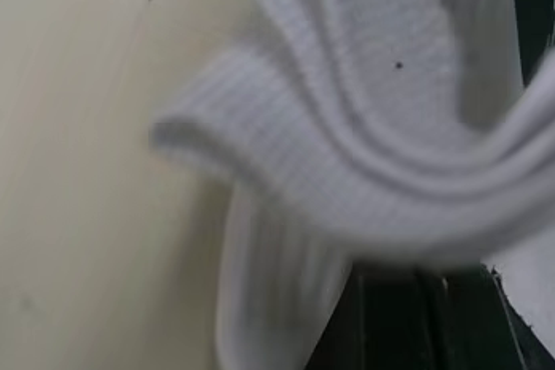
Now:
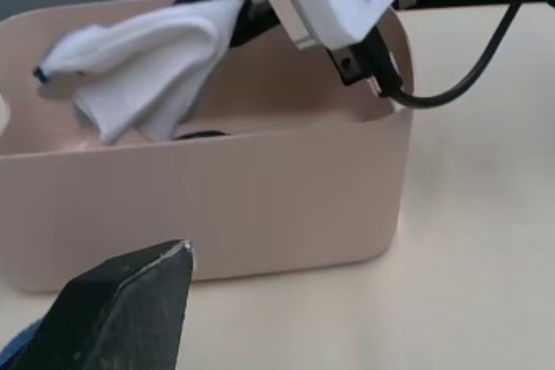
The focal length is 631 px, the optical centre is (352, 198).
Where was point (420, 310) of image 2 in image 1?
out of view
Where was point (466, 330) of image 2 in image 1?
out of view
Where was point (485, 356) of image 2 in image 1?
out of view
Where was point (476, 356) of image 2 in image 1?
out of view
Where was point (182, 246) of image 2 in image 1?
on the gripper
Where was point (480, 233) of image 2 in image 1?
out of view
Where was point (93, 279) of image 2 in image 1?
on the gripper
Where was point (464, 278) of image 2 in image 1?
out of view
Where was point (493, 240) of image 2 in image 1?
out of view
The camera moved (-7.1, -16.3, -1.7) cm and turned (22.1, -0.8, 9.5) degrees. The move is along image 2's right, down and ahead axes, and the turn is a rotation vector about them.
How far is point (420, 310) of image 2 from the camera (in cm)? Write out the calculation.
Same point in image 1: out of view, so can't triangulate
Depth by eye: about 31.7 cm
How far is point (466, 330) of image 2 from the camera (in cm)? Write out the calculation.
Same point in image 1: out of view, so can't triangulate
Depth by eye: about 30.4 cm
